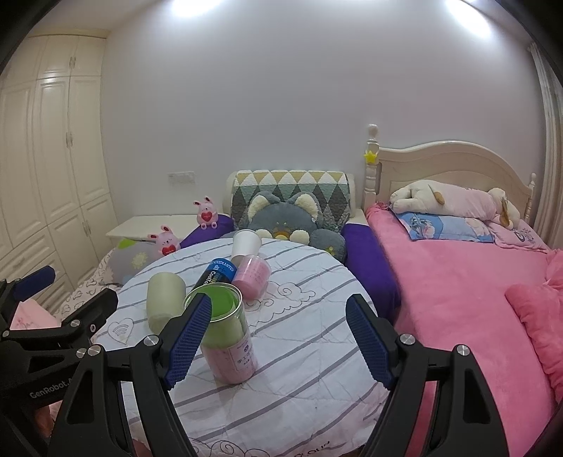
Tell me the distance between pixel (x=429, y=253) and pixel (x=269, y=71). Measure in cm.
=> My estimate is 127.5 cm.
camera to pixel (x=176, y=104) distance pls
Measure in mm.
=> The depth is 1152 mm.
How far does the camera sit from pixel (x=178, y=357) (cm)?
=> Roughly 7.1 cm.
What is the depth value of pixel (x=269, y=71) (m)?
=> It's roughly 0.984 m from the lens.
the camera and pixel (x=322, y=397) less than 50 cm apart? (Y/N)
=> Y
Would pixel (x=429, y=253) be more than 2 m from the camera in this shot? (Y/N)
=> N
